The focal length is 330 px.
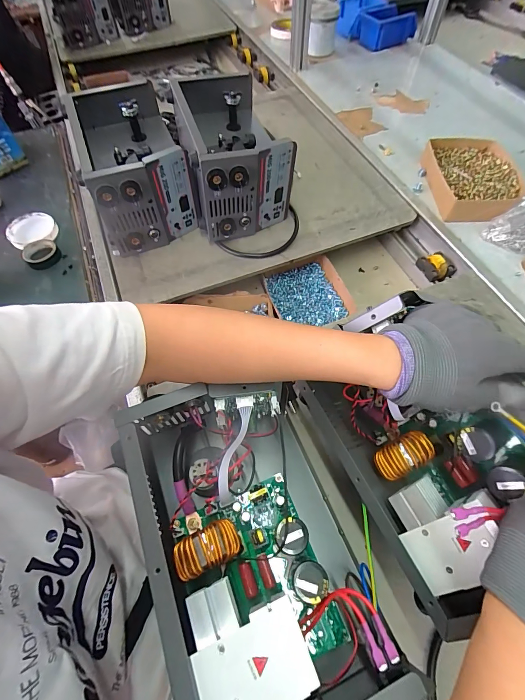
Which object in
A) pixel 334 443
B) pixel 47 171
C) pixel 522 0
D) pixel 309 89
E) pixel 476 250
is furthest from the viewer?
pixel 522 0

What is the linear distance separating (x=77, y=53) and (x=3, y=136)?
620 mm

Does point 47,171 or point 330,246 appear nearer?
point 330,246

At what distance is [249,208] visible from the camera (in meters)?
0.603

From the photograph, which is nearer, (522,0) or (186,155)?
(186,155)

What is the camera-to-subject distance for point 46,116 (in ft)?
2.918

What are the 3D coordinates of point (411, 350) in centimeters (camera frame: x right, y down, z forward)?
(12.2, 0.0, 26.8)

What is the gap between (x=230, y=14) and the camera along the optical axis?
1210 mm

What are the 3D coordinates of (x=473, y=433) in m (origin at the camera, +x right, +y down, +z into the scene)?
(0.184, 0.072, 0.286)

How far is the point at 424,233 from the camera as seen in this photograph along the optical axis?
2.236 ft

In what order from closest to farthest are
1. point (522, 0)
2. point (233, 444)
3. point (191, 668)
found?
1. point (191, 668)
2. point (233, 444)
3. point (522, 0)

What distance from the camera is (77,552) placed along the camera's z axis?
28.7 centimetres

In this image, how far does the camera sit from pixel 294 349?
0.934ft

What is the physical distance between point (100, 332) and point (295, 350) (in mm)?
164

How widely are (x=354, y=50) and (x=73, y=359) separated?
4.262 feet

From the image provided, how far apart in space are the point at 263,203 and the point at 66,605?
2.025 feet

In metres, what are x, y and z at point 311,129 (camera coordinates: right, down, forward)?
(0.127, -0.571, 0.849)

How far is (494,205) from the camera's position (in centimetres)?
62.4

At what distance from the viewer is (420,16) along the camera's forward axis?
1.294 m

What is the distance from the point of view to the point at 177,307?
1.042 feet

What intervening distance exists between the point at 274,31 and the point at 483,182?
938 millimetres

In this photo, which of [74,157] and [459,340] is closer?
[459,340]
